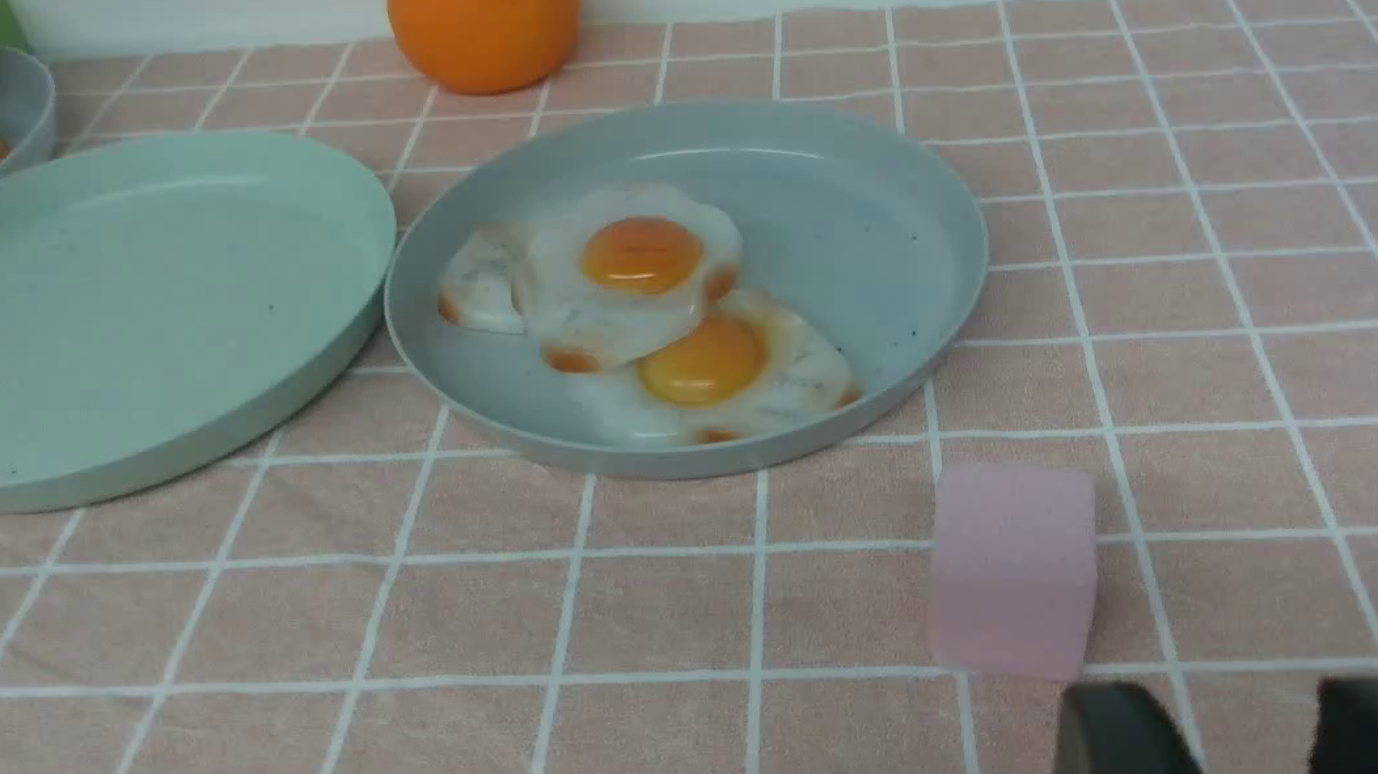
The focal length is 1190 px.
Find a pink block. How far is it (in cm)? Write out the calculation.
Position in the image: (1014, 567)
Edges: (1005, 673), (1022, 464)
Size in pixels = √((1022 − 1005)² + (673 − 464)²) = 210 px
Real size ≈ 4.8 cm
Depth = focal length × real size ÷ size in pixels = 1190 × 4.8 ÷ 210 = 27.2 cm
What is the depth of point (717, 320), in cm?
35.1
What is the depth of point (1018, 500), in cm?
26.7
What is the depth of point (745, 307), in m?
0.36
